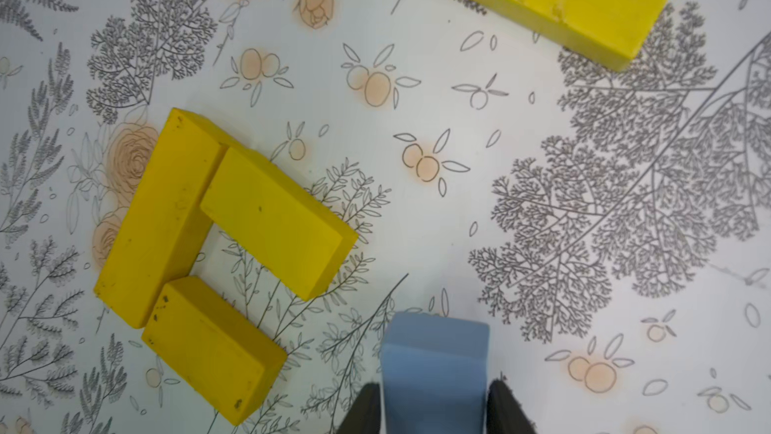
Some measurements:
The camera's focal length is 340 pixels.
range to the light blue block @ (x=434, y=356) from gripper tips (m)	0.021
